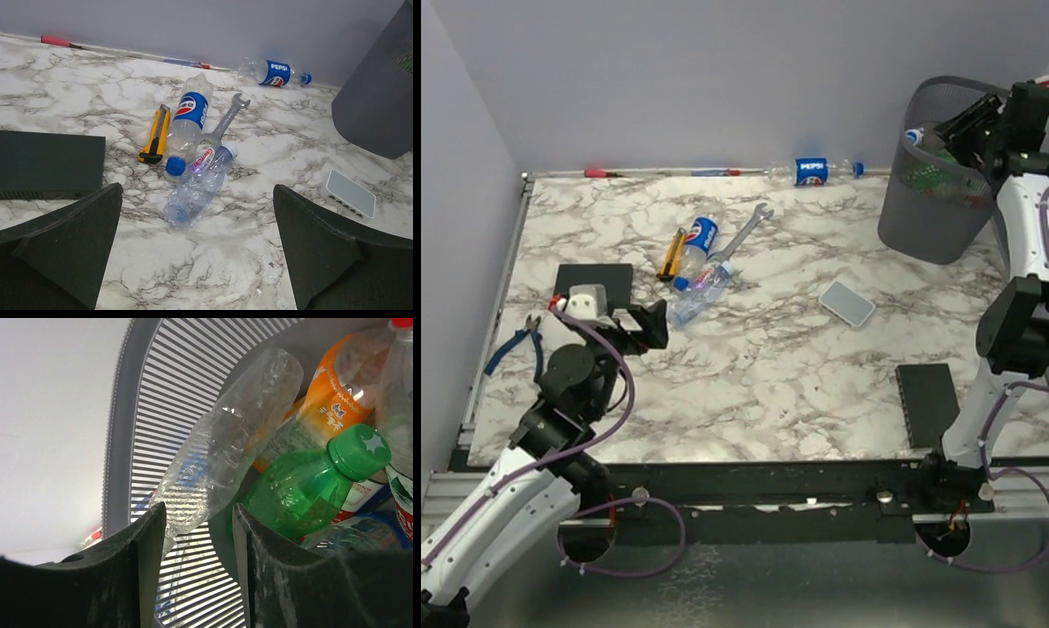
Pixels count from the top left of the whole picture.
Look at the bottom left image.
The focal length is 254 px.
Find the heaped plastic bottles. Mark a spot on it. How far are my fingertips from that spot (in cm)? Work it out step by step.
Where the fingertips would meet: pixel (198, 508), depth ≈ 14.9 cm
Heaped plastic bottles: pixel (303, 479), depth ≈ 17.0 cm
Ahead = object depth - fingertip depth = 17.0 - 14.9 = 2.1 cm
Right of the fingertips ≈ 7.0 cm
Down from the fingertips ≈ -1.6 cm
Total distance = √(ahead² + right² + down²) = √(2.1² + 7.0² + (-1.6)²) = 7.5 cm
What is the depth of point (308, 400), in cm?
18.5
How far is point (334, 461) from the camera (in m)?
0.156
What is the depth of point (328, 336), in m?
0.189
